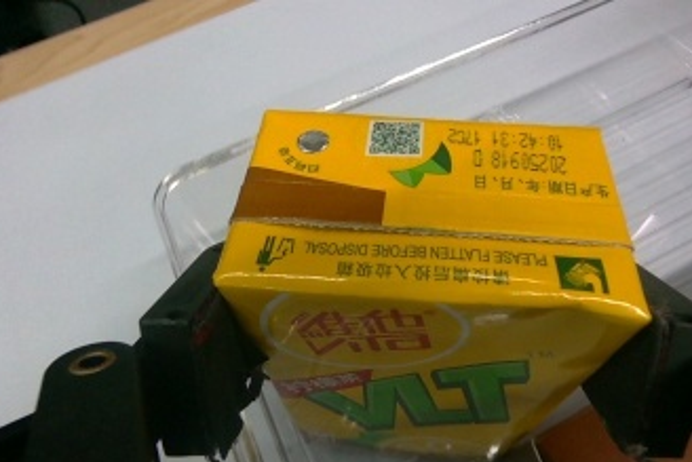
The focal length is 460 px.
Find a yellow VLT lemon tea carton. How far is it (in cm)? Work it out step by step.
Location: (429, 283)
Edges: (216, 274), (641, 298)
Apparent size = sqrt((641 - 216)^2 + (298 - 274)^2) = 426 px
Actual size: about 6.7 cm
Distance from the camera = focal length * actual size / apparent size = 460 * 6.7 / 426 = 7.2 cm
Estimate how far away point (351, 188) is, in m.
0.082
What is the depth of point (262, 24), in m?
0.282
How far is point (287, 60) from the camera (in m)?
0.266
